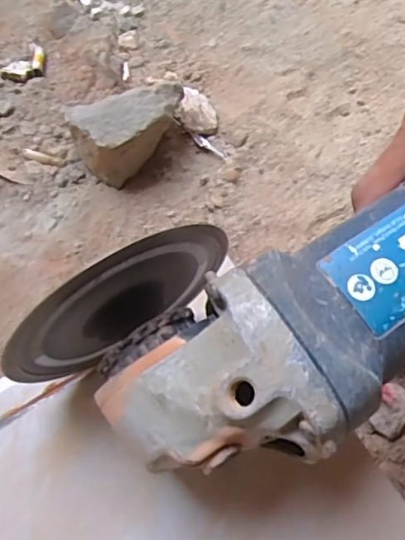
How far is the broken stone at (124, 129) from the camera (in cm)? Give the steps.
Opposite edges: (68, 126), (183, 94)
Real size ≈ 9.1 cm
Size in the image = sqrt((183 - 68)^2 + (126 - 94)^2) = 119 px
Focal length ≈ 550 px
Depth = focal length * real size / size in the image = 550 * 9.1 / 119 = 42.1 cm
